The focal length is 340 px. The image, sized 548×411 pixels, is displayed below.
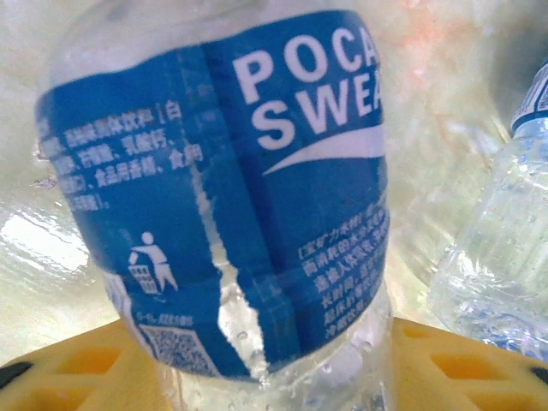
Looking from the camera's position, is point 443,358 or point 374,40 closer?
point 443,358

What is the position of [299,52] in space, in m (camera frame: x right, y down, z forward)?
(0.004, -0.024, 0.053)

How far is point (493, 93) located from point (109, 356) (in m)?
0.151

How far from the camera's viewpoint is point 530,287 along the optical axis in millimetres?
159

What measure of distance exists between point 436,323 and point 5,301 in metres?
0.161

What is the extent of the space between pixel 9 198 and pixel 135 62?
6.9 cm

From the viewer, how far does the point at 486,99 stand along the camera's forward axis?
0.418 ft

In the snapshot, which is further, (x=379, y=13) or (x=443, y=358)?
(x=379, y=13)

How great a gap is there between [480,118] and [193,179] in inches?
4.87

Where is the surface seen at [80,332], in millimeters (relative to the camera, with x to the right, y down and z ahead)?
(-61, 40, 106)

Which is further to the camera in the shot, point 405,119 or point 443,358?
point 405,119

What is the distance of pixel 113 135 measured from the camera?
0.051 m

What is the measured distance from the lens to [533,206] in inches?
5.81

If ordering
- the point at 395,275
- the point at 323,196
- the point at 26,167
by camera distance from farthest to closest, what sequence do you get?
the point at 395,275, the point at 26,167, the point at 323,196

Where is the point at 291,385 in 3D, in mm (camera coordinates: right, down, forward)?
(3, 33, 61)

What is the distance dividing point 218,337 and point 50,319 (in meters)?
0.077

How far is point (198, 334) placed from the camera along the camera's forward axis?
2.22 inches

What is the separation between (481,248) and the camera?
0.145m

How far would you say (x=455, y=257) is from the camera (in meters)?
0.142

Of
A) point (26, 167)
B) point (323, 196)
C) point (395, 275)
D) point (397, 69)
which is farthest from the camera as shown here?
point (395, 275)

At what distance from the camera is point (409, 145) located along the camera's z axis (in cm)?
12.3

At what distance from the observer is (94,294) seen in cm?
10.4

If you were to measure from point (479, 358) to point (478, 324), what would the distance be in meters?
0.102
